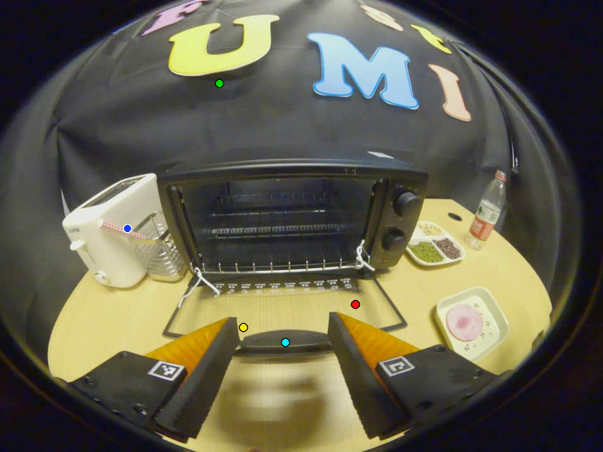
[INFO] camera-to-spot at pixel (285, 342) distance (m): 0.202
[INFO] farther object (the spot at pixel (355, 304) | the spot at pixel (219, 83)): spot at pixel (219, 83)
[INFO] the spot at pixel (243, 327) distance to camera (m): 0.222
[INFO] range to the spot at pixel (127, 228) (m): 0.229
